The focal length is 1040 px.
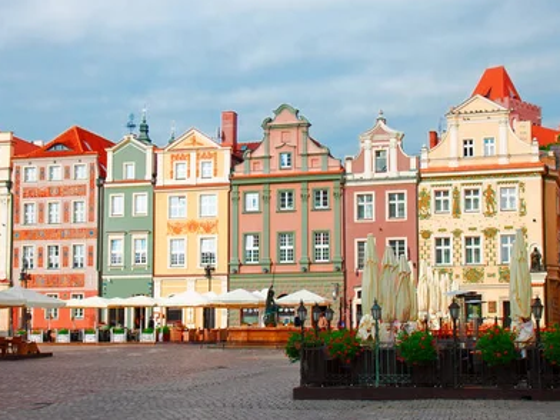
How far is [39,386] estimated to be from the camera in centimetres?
2099

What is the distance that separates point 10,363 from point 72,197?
29.9m

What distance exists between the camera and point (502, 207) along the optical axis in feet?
175

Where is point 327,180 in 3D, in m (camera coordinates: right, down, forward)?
(2.58, -1.58, 56.15)

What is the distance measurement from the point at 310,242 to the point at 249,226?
364cm

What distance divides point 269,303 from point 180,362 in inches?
486

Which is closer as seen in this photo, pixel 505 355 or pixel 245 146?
pixel 505 355

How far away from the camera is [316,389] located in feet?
57.2

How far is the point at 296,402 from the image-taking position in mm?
17070

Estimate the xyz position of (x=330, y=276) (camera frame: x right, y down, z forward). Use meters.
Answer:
(2.69, 3.52, 55.36)

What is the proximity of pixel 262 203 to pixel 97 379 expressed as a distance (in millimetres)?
34332

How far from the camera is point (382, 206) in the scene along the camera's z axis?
180ft

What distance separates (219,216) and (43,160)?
11.1 m

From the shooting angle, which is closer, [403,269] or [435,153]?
[403,269]

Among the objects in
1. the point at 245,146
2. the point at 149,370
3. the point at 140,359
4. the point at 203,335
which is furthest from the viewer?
the point at 245,146

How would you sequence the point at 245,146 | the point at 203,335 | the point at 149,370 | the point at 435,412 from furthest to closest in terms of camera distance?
the point at 245,146 > the point at 203,335 > the point at 149,370 > the point at 435,412

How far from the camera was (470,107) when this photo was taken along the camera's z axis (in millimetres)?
53997

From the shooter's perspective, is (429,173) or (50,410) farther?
(429,173)

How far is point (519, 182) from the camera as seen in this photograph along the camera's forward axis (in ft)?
174

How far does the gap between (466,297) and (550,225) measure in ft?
23.1

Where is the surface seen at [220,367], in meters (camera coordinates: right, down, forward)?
(-1.57, 4.18, 27.64)

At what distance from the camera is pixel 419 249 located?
54132 millimetres

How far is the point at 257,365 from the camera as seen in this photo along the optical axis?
29018 millimetres
